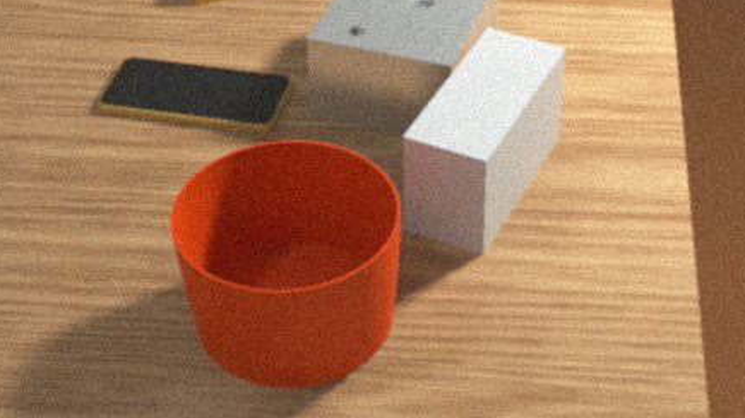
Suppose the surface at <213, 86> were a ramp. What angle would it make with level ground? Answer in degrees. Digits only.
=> 0
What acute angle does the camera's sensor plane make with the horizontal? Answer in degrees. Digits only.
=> 49
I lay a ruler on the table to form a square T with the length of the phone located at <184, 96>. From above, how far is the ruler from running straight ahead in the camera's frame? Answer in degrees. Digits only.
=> 13
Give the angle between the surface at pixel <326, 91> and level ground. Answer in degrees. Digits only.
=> 90
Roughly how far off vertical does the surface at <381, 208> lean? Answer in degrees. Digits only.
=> 3
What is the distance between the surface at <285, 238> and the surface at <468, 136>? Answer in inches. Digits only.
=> 5.8
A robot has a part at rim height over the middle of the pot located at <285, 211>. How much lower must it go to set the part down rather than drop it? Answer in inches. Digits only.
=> 3.4
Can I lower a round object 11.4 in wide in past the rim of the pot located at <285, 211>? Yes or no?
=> No.
